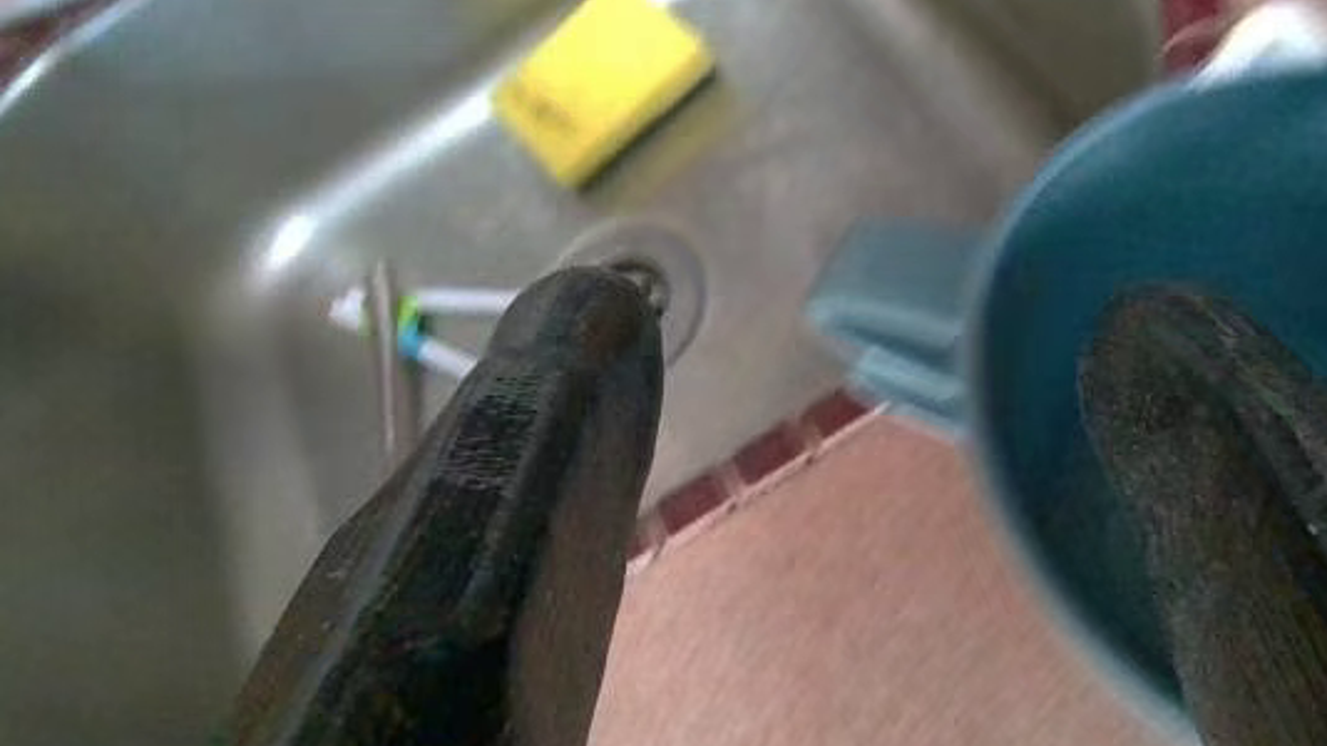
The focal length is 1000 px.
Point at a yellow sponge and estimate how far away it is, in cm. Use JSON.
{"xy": [622, 58], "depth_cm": 46.8}
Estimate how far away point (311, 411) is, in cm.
45.7
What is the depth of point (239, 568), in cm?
39.8
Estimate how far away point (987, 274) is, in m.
0.115
